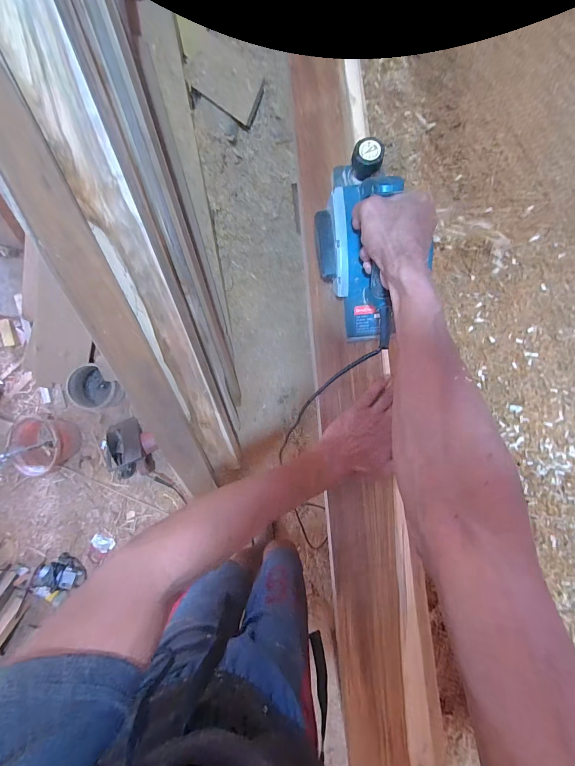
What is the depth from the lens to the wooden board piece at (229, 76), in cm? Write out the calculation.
Edge pixels: (193, 54), (259, 104)
Actual size across the view: about 21.4 cm
Apparent size = sqrt((259 - 193)^2 + (104 - 54)^2) = 83 px
Focal length: about 320 px
Distance from the camera = focal length * actual size / apparent size = 320 * 21.4 / 83 = 82.5 cm
